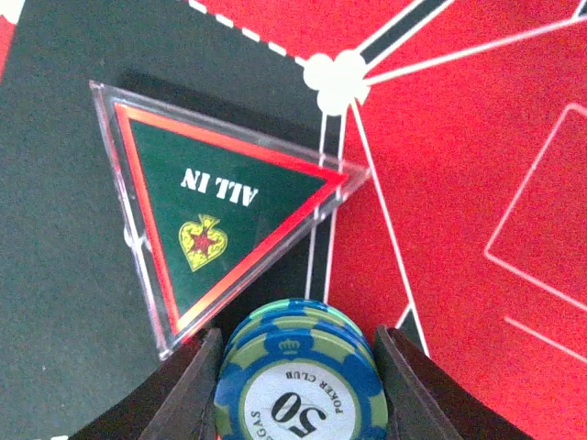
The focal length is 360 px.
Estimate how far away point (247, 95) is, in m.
0.092
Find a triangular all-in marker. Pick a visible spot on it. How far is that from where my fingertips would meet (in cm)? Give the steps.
Where the fingertips would meet: at (297, 349), depth ≈ 9.5 cm
Triangular all-in marker: at (218, 196), depth ≈ 9.1 cm
Ahead = object depth - fingertip depth = 9.1 - 9.5 = -0.4 cm
Right of the fingertips ≈ -2.0 cm
Down from the fingertips ≈ -4.0 cm
Total distance = √(ahead² + right² + down²) = √((-0.4)² + (-2.0)² + (-4.0)²) = 4.5 cm
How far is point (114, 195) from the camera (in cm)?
9.4
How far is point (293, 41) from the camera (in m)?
0.092
